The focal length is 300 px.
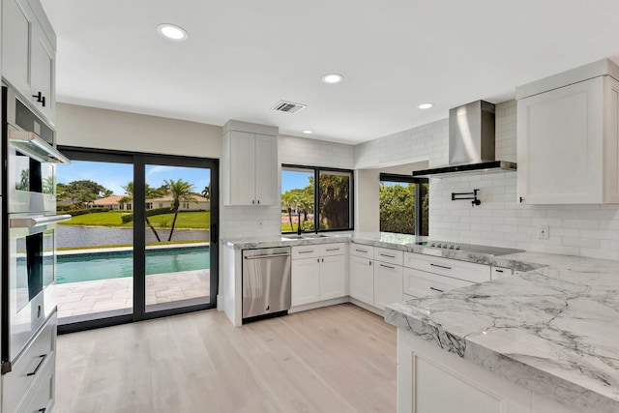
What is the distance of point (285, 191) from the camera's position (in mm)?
4668

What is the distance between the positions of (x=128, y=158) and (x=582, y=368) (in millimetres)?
4084

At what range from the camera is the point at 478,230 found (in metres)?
3.30

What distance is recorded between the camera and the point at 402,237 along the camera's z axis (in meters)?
4.14

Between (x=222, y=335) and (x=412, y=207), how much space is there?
15.2 feet

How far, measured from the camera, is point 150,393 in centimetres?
221

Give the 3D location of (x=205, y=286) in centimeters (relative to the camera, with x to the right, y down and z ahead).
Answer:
(-141, 109, 405)

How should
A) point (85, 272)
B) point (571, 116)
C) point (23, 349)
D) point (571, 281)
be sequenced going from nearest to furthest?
1. point (23, 349)
2. point (571, 281)
3. point (571, 116)
4. point (85, 272)

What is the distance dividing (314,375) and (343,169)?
342cm

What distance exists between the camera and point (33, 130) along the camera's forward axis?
1519mm

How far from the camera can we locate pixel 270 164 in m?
4.05

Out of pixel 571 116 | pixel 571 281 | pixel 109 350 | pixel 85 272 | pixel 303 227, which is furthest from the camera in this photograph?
pixel 303 227

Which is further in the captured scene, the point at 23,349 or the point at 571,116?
the point at 571,116

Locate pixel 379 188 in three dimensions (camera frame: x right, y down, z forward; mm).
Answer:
(1286, -337, 5488)

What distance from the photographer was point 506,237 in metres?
3.05

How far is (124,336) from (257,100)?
284 centimetres

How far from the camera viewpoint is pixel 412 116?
360 centimetres

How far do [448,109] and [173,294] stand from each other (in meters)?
4.03

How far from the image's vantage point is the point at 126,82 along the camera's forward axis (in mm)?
2643

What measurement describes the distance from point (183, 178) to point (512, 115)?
3.81m

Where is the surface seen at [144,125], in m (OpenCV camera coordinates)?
(-1.95, -0.96, 3.54)

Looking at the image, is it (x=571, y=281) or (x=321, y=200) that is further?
(x=321, y=200)

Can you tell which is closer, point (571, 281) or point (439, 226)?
point (571, 281)
